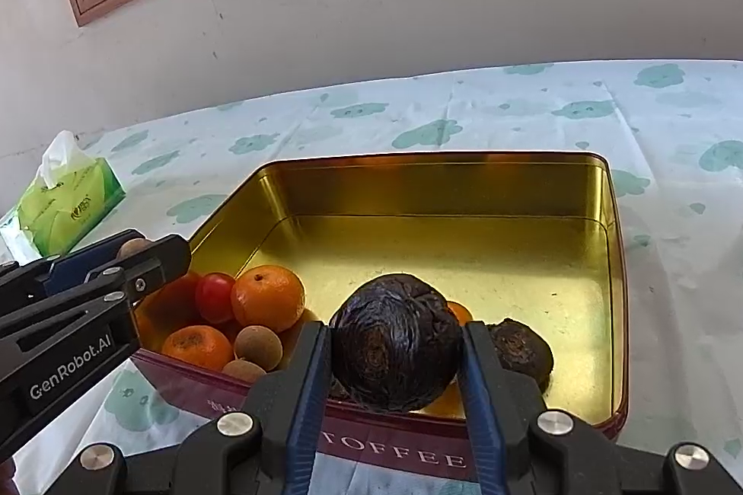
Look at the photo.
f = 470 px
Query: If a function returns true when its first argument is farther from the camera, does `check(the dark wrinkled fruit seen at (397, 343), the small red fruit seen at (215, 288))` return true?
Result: No
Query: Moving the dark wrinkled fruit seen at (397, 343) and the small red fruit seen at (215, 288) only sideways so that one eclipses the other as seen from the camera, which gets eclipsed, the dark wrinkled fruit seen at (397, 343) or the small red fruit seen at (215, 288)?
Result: The small red fruit
